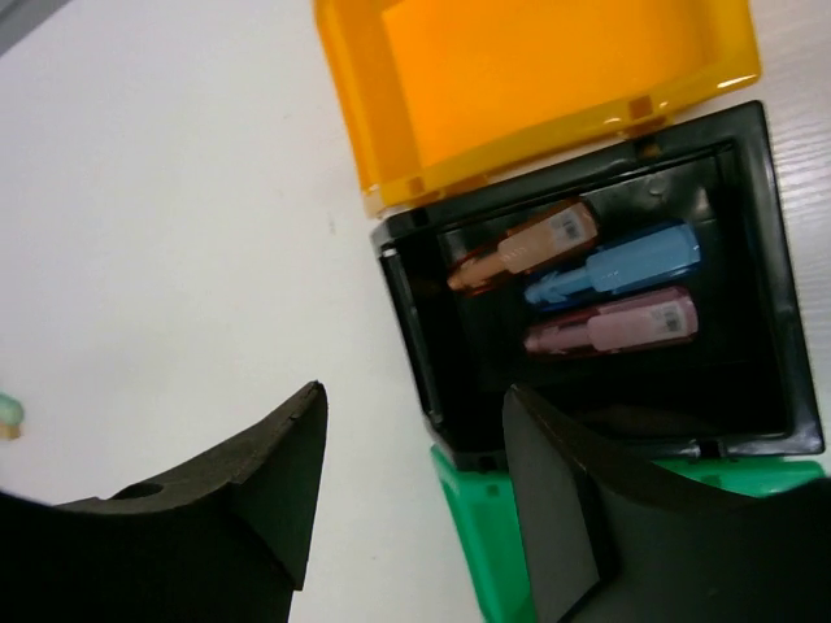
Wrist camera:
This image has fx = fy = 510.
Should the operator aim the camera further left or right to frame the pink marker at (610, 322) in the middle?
Right
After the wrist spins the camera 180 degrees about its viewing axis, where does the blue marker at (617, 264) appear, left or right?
Left
